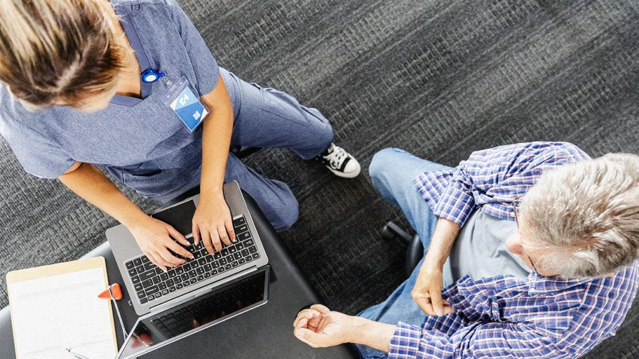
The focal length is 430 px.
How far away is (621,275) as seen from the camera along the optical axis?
0.90 m

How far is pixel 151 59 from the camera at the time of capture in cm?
90

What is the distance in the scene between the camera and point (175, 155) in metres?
1.19

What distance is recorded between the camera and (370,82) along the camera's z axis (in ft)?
5.85

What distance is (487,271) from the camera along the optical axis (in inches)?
43.4

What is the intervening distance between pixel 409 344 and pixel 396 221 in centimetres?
72

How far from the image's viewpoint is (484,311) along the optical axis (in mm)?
1121

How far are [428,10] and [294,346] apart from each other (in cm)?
145

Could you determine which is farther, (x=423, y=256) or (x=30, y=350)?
(x=423, y=256)

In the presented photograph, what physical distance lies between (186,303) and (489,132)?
135 centimetres

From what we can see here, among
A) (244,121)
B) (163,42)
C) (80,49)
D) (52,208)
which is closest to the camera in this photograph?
(80,49)

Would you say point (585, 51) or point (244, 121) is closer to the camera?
point (244, 121)

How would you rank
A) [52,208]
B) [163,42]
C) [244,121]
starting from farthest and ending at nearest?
[52,208] > [244,121] > [163,42]

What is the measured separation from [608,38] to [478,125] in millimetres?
654

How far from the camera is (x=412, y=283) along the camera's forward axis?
51.1 inches

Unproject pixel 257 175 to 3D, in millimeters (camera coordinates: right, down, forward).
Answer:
(-205, -14, 1415)

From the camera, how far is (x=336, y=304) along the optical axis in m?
1.71

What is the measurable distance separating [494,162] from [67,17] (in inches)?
38.0

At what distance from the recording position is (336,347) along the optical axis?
1.02m

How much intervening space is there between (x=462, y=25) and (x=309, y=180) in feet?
2.99

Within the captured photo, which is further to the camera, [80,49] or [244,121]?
[244,121]

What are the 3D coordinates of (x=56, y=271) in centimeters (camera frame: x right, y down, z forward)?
(-67, 23, 108)

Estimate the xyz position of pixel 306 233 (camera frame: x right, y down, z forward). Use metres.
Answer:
(-0.05, 0.22, 1.75)
